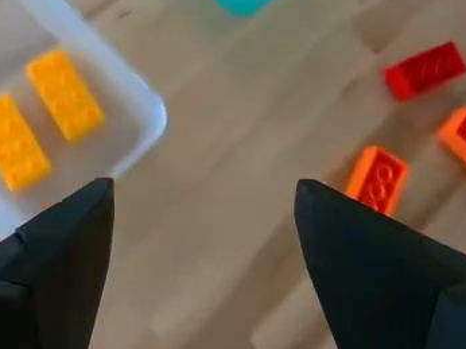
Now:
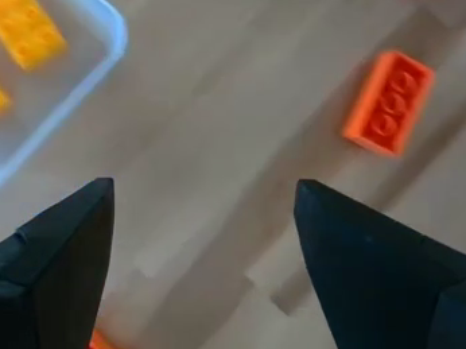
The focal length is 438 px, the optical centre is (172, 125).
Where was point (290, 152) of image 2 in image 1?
[289, 229]
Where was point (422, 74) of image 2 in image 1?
[399, 168]
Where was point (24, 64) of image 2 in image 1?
[69, 136]
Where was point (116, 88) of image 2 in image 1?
[145, 162]
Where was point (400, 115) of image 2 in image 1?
[382, 201]
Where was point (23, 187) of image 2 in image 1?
hidden
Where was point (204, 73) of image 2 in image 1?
[219, 155]
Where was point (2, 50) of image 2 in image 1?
[50, 123]
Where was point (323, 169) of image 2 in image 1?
hidden
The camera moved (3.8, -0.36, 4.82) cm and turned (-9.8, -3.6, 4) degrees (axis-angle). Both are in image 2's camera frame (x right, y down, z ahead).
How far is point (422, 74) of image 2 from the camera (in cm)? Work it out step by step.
In image 1: (399, 168)
Lens distortion: small
Corrected for the turn = (399, 168) rotated by (9.8, 3.6, -4) degrees = (435, 76)
Disparity in x = 435 − 422 = 13 px
Pixels from centre = 435 − 172 = 263 px
Depth = (focal length × move right − pixels from centre × move ahead) / disparity = (438 × 3.8 − 263 × 4.82) / 13 = (1664.4 − 1267.66) / 13 = 396.74 / 13 = 30.5 cm
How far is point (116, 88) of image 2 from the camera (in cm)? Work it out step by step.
In image 1: (145, 162)
Lens distortion: small
Corrected for the turn = (145, 162) rotated by (9.8, 3.6, -4) degrees = (173, 88)
Disparity in x = 173 − 116 = 57 px
Pixels from centre = 173 − 172 = 1 px
Depth = (focal length × move right − pixels from centre × move ahead) / disparity = (438 × 3.8 − 1 × 4.82) / 57 = (1664.4 − 4.82) / 57 = 1659.58 / 57 = 29.1 cm
